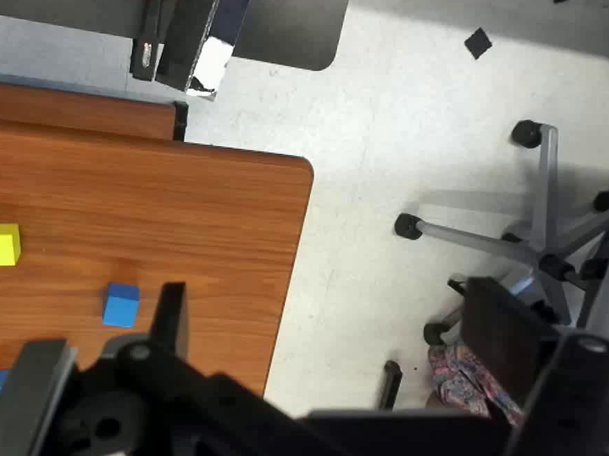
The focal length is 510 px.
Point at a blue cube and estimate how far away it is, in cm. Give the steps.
Position in the image: (122, 294)
Endpoints: (118, 326), (124, 285)
Size in the image = sqrt((124 - 118)**2 + (326 - 285)**2) = 41 px
True size ~ 3.8 cm
Distance from the camera = focal length * true size / size in the image = 510 * 3.8 / 41 = 47.3 cm
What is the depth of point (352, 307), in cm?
141.8
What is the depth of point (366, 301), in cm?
141.7
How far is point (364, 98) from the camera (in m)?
1.189
